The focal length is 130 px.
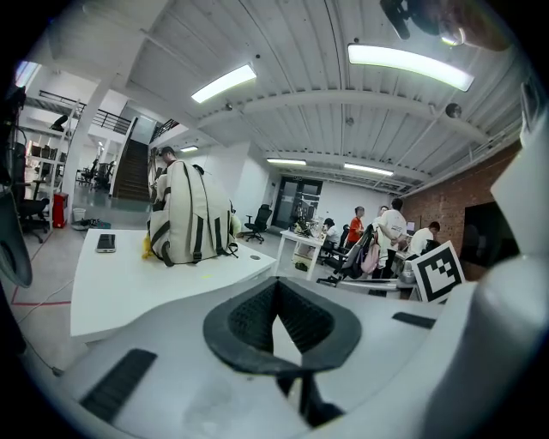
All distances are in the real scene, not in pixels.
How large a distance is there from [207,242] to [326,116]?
2.649m

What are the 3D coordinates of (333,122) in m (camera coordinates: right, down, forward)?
(1.074, -1.762, 1.995)

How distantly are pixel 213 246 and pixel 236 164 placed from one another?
357.0 centimetres

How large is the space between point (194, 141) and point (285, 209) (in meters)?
4.193

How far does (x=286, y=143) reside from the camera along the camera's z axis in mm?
3315

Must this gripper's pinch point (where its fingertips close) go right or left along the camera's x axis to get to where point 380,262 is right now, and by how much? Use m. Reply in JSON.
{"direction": "right", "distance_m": 1.462}

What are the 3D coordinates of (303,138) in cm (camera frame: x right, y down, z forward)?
(66.7, -189.7, 284.9)

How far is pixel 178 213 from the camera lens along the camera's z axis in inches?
15.36

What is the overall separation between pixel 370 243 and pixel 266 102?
2731 millimetres

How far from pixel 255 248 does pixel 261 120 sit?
299.6cm

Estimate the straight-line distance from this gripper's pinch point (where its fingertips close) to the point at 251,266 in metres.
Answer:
0.504

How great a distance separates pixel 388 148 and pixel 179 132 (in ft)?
17.911

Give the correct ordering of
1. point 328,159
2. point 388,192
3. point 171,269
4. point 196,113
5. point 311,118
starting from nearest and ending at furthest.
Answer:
point 171,269
point 311,118
point 196,113
point 328,159
point 388,192

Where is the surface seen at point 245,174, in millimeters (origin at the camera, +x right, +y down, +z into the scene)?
(-880, -1215, 3627)

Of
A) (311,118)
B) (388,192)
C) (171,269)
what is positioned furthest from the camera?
(388,192)

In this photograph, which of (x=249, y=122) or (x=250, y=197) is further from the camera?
(x=250, y=197)

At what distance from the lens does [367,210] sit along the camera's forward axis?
4.036 meters

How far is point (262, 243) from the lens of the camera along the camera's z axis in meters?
3.661

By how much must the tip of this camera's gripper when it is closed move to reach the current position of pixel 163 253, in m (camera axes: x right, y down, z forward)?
(-0.375, 0.069, 0.225)

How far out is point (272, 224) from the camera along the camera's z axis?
514.1cm

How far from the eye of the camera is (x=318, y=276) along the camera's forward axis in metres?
2.219

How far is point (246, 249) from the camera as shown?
0.767 meters

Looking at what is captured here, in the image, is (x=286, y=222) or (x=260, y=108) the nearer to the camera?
(x=260, y=108)

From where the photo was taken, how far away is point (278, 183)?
510.6cm

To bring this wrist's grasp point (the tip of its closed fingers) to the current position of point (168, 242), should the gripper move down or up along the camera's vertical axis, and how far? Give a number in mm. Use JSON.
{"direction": "down", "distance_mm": 34}

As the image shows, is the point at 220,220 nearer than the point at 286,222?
Yes

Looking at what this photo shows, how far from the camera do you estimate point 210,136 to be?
314.3cm
